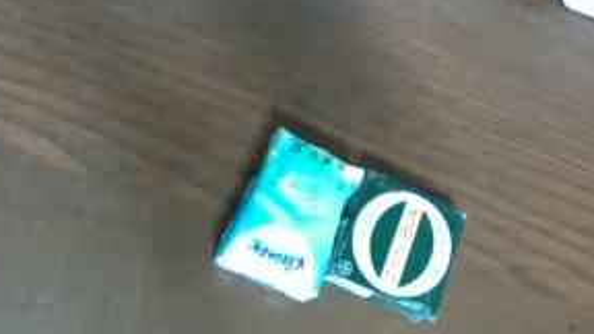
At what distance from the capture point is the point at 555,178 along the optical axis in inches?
16.33

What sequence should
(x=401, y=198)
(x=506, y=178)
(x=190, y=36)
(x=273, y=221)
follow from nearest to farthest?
(x=273, y=221), (x=401, y=198), (x=190, y=36), (x=506, y=178)

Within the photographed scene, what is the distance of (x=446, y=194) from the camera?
39.3cm

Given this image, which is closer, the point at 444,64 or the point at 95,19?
the point at 95,19

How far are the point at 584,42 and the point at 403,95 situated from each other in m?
0.150

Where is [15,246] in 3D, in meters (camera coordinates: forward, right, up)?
(0.331, -0.131, -0.038)

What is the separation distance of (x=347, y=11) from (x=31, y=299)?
0.235m

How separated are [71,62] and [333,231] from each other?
0.526ft

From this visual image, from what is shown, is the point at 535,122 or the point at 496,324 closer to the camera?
the point at 496,324

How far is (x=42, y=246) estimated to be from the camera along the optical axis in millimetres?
334

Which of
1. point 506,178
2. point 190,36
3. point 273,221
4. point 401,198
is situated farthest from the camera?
point 506,178

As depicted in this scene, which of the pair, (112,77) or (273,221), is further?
(112,77)

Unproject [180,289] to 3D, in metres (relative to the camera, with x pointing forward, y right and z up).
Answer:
(0.343, -0.057, -0.062)

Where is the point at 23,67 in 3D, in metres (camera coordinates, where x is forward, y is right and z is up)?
(0.355, -0.135, 0.050)

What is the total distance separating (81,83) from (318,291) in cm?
16.3

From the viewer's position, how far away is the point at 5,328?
320mm

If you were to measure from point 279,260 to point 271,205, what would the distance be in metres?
0.028

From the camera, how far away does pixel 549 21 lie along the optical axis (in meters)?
0.446

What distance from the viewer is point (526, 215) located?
0.402m

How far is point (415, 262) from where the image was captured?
0.348 metres

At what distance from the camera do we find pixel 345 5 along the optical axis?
0.410m

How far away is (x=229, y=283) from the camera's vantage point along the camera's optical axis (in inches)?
13.75

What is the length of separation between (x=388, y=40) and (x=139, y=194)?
0.573ft
